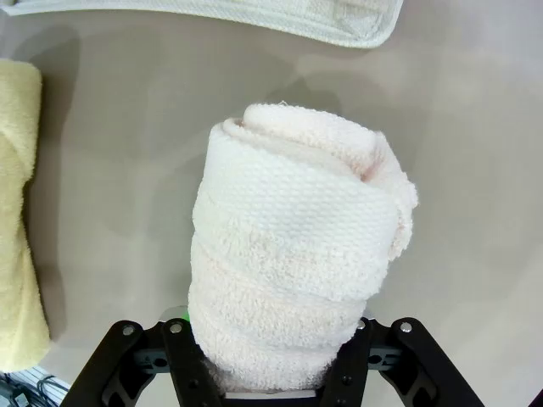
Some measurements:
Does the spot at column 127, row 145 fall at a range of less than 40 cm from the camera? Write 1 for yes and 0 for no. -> 1
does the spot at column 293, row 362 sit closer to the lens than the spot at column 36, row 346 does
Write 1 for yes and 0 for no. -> 1
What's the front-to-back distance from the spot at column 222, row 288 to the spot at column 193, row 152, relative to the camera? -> 7.2 cm.
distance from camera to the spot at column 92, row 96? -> 15.0 cm.
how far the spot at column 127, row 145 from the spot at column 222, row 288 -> 11.5 cm.
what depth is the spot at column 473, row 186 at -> 15.1 cm.
